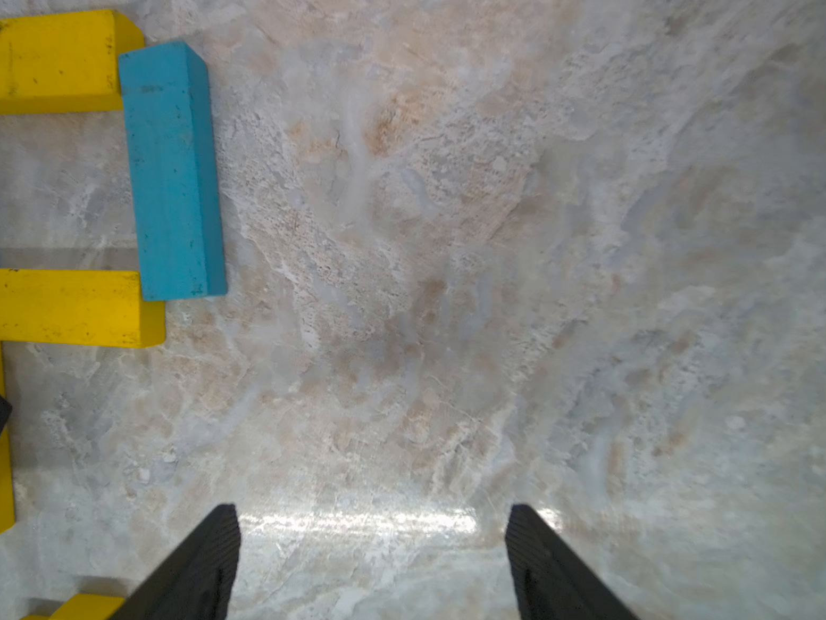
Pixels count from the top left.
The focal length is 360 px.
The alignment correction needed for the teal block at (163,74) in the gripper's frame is 83mm left and 105mm up.
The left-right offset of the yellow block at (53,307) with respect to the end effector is 139mm left.
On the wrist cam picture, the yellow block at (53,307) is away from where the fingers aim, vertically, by 25mm up.
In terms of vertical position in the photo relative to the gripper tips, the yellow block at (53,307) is further up.
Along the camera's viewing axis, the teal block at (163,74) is 136mm out.
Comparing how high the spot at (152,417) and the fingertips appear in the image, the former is higher.
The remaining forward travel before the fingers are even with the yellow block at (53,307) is 75mm.
